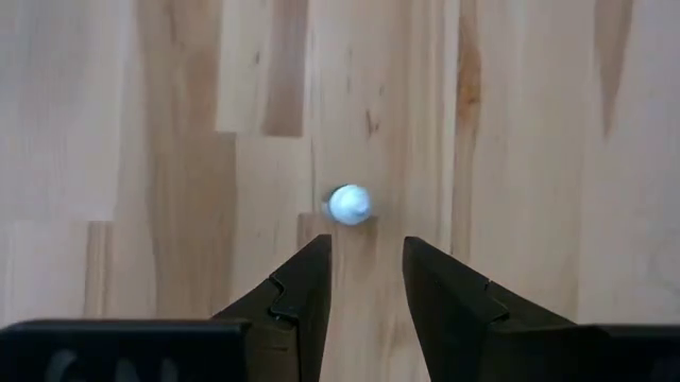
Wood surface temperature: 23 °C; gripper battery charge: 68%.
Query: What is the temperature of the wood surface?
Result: The wood surface is at 23 °C.
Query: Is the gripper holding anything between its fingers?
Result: No, the gripper isn't holding anything.
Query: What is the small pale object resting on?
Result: A wooden surface
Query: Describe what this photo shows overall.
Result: A black two-fingered gripper reaches in from the bottom of the view over a wooden surface made of light and darker strips. A small, pale bluish-white object sits on the wood just beyond the open fingers. The rest of the surface is clear.
Query: Do you know how wide the object near (x=349, y=204) is (cm)? Format: JSON
Result: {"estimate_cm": 2.4}
